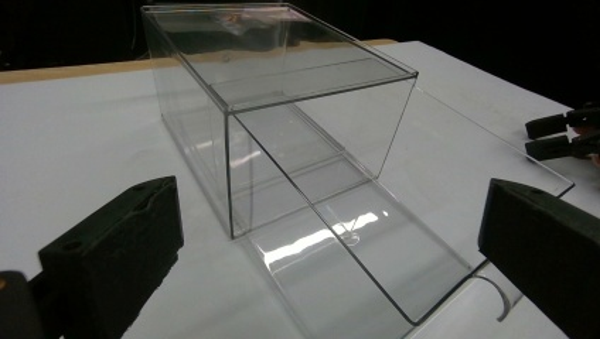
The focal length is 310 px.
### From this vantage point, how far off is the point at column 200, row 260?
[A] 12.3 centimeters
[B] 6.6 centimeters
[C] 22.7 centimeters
[C] 22.7 centimeters

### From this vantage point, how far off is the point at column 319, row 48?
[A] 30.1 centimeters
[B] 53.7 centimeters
[A] 30.1 centimeters

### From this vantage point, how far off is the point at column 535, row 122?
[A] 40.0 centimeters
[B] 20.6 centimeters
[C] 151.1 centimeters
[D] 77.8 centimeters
[A] 40.0 centimeters

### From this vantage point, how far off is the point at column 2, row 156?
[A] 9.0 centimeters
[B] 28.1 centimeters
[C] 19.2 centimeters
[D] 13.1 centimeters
[B] 28.1 centimeters

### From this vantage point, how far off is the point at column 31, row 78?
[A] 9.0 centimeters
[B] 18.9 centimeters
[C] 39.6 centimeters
[C] 39.6 centimeters

